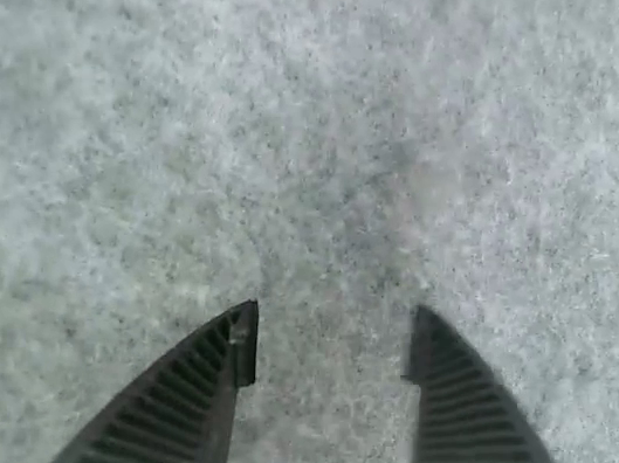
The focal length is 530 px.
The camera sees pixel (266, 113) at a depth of 15.0 centimetres.
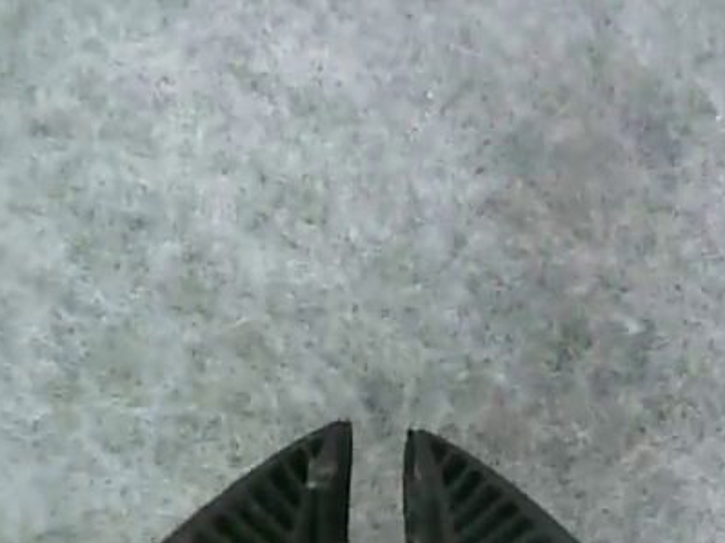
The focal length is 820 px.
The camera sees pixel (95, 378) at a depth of 14.5 centimetres.
